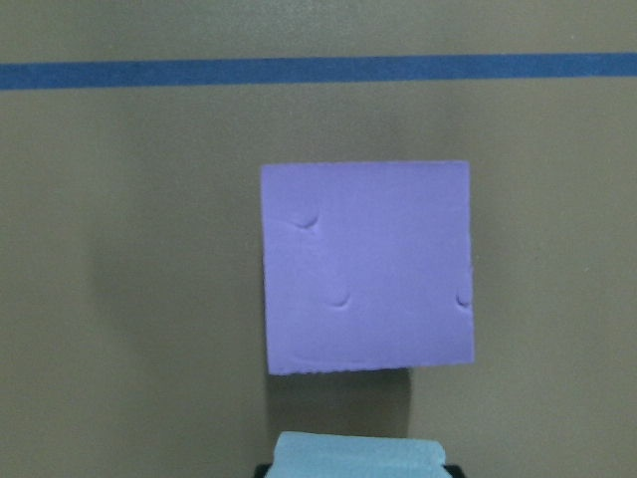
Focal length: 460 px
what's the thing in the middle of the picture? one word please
block

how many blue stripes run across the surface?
just one

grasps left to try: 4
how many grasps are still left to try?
there are 4 grasps left to try.

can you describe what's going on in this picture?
a square purple piece with a few small dents sits on a plain greyish-brown surface. a blue stripe runs across near the top, and a light blue piece, probably part of the gripper, pokes in at the bottom edge.

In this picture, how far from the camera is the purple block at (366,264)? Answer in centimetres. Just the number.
13.4

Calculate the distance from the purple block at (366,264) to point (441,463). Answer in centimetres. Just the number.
6.8

